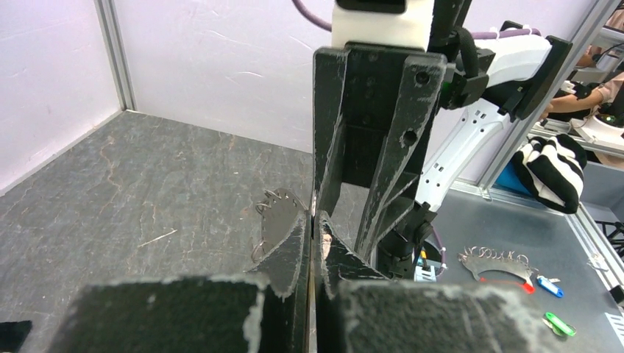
Could you estimate how far the surface at (347, 16) is from the camera? Report lengths in mm. around 185 millimeters
The surface at (46, 336) further away than the surface at (51, 132)? no
I'd like the distance from the camera to the surface at (420, 201). Report lengths in mm. around 532 millimeters
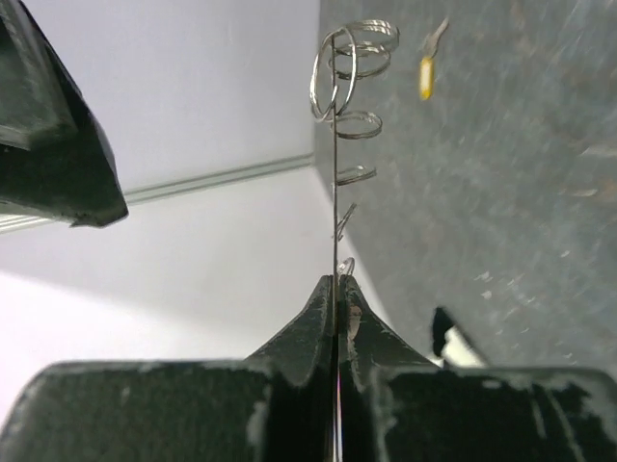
Could you estimate how far the surface at (231, 269) is from the camera? Report lengths in mm. around 945 millimeters
The surface at (104, 31) further away than the surface at (489, 128)? yes
I'd like the distance from the camera to the surface at (5, 264). Report lengths in mm. around 953 millimeters
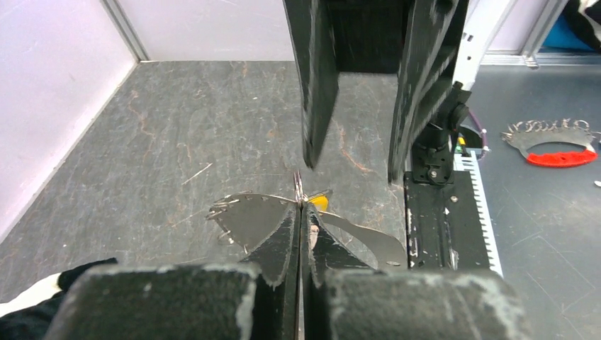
Could you estimate how far the surface at (420, 16) is from the camera? Report lengths in mm. around 133 millimeters
The surface at (344, 67) further away than the surface at (235, 146)? no
I'd like the distance from the camera to the surface at (110, 105). Report lengths in mm. around 751 millimeters
